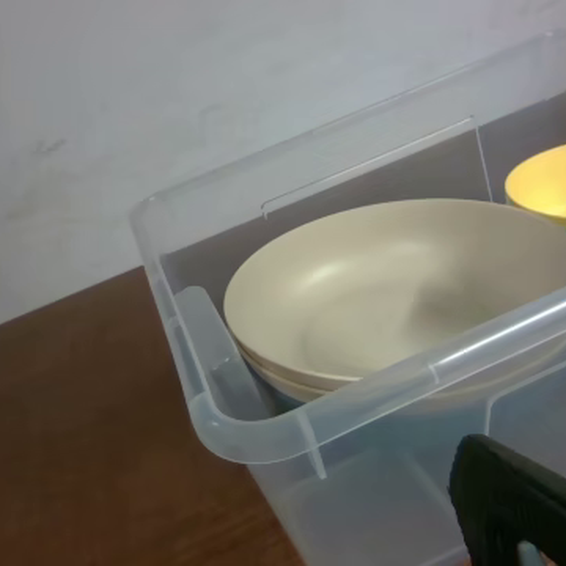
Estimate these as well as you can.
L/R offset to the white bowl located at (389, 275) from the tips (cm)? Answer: Something like 13.1 cm right.
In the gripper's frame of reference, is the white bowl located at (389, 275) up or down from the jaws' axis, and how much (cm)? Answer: Move the gripper 9.0 cm down.
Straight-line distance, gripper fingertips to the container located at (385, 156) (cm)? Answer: 37.0 cm from the fingertips.
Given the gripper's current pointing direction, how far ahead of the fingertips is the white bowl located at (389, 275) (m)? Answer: 0.275 m along the approach axis.
